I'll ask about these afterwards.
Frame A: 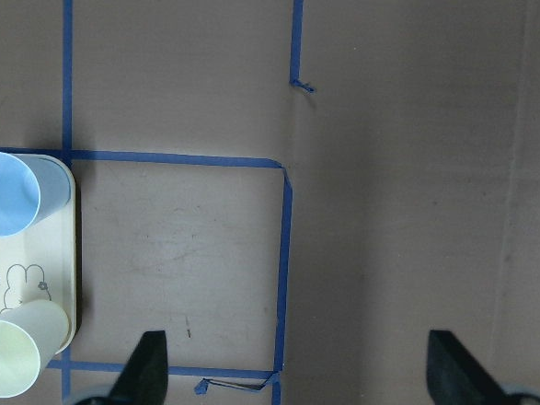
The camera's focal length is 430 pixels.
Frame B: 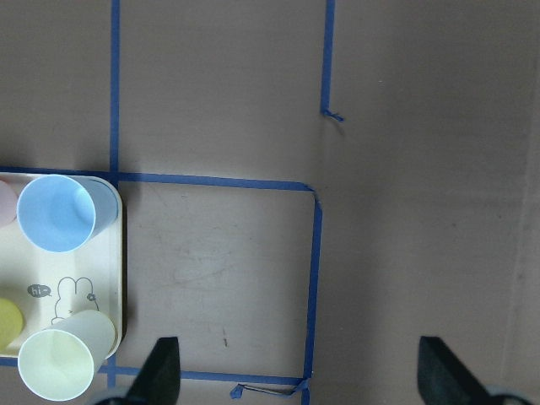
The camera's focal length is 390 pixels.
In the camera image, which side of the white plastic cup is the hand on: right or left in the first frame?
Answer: Right.
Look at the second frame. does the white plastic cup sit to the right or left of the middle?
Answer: Left.
